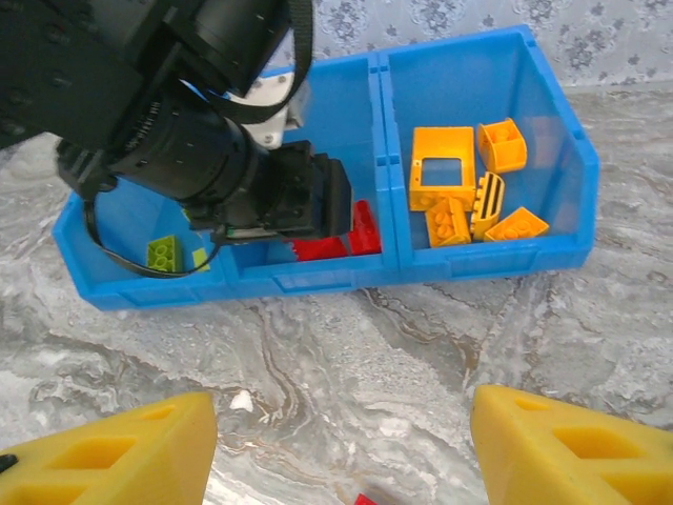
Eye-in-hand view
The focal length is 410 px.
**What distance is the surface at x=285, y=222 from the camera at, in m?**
0.27m

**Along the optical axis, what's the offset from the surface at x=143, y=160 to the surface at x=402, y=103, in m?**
0.28m

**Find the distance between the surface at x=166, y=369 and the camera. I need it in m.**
0.39m

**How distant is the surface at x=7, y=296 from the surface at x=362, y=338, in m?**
0.43m

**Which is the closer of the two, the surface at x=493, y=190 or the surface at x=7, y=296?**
the surface at x=493, y=190

